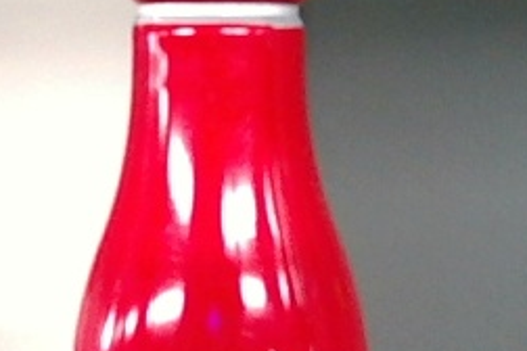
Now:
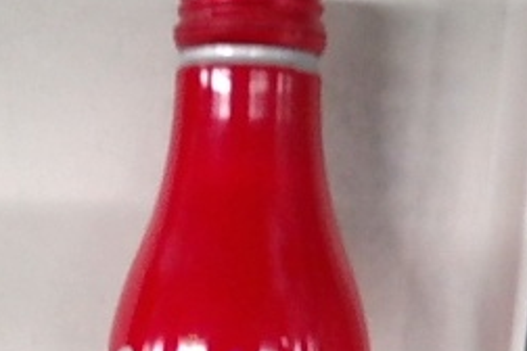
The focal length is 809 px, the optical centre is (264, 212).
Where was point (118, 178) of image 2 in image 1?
[121, 104]
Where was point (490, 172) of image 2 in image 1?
hidden
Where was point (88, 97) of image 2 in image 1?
[106, 71]
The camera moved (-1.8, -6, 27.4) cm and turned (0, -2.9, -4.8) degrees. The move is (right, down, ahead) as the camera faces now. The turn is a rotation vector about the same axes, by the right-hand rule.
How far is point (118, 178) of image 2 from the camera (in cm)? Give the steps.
In image 1: (121, 104)
Lens distortion: small
Without the rotation = (121, 104) rotated by (0, 2.9, 4.8) degrees = (172, 95)
Disparity in y = 95 - 178 = -83 px
Pixels from centre = 95 - 212 = -117 px
Depth = (focal length · move down - pixels from centre · move ahead) / disparity = (809 · (-6) - (-117) · 27.4) / (-83) = (-4854 - (-3205.8)) / (-83) = -1648.2 / (-83) = 19.9 cm
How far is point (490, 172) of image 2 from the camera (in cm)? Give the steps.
In image 1: hidden, so can't triangulate
Depth by eye ≈ 18.4 cm
